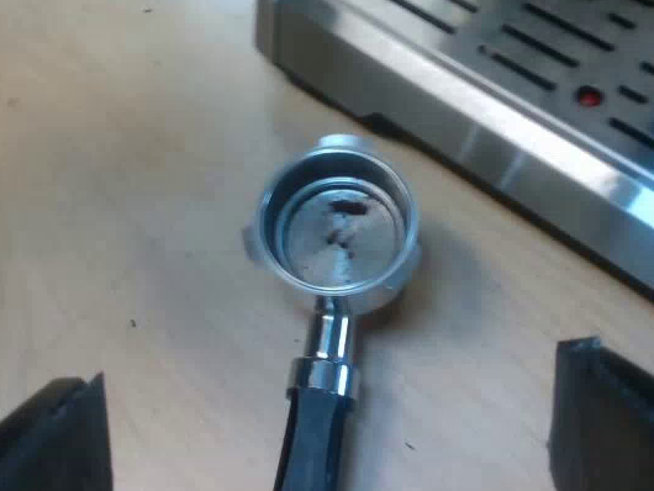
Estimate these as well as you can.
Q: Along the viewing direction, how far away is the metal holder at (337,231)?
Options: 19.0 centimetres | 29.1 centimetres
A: 29.1 centimetres
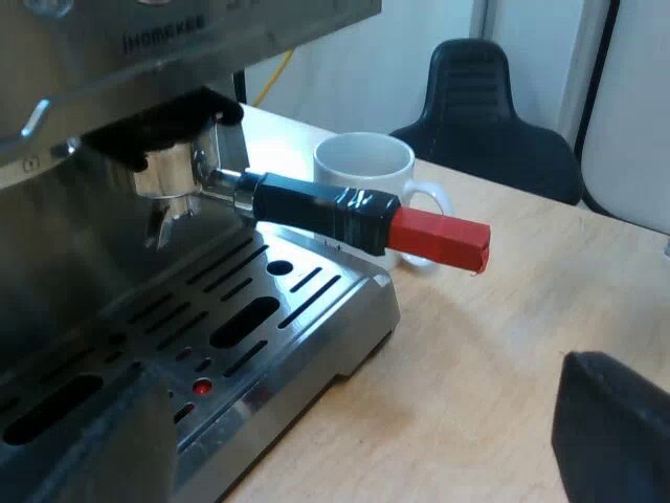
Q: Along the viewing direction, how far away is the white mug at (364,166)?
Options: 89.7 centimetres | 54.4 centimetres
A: 54.4 centimetres
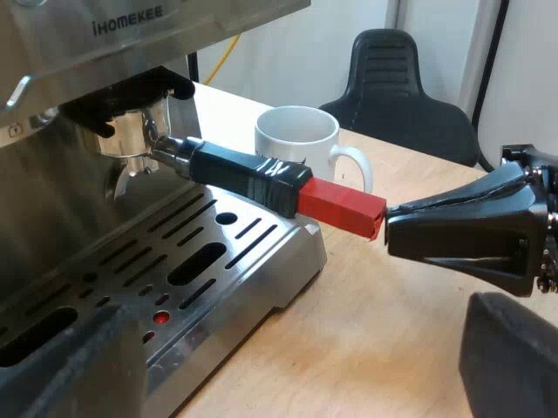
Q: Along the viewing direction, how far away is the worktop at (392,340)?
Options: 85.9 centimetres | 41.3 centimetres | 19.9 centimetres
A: 41.3 centimetres
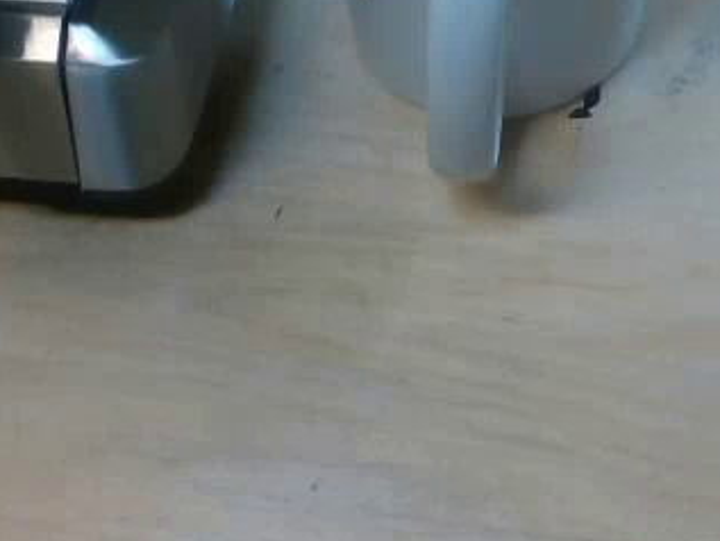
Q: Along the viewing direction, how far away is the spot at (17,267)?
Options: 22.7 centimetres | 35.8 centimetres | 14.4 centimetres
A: 35.8 centimetres
